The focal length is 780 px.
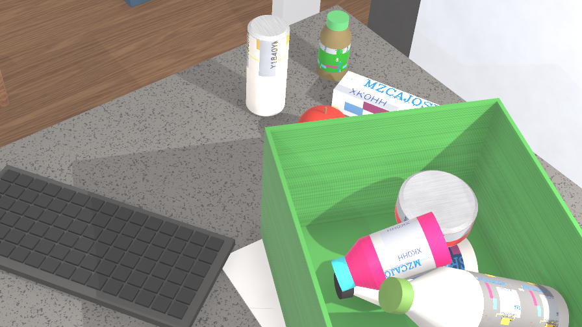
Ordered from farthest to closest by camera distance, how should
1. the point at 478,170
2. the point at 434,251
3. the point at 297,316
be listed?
the point at 478,170, the point at 297,316, the point at 434,251

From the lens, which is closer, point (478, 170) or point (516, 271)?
point (516, 271)

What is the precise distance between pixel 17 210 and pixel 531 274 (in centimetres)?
57.5

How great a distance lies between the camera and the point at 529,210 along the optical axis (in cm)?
80.6

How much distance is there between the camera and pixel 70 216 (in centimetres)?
89.6

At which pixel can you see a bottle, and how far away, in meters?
[334,47], 1.070 meters

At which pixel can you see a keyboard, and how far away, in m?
[107,250], 0.866 m

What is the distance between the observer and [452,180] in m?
0.85

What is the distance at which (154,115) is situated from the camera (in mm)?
1043

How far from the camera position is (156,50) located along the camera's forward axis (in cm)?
221.8

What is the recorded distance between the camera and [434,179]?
0.85m

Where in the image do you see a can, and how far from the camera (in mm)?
(440,200), 829 mm

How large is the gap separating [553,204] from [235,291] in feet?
1.14

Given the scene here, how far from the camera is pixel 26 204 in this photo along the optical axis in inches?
35.58

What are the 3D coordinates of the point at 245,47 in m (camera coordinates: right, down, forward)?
(-0.068, -0.172, 1.155)

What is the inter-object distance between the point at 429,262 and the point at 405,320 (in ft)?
0.55

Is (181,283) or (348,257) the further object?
(181,283)

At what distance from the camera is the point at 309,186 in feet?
2.86

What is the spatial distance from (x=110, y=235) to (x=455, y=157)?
15.79 inches

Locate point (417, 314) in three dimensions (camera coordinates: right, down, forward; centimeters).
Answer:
(10.7, 12.8, 66.0)
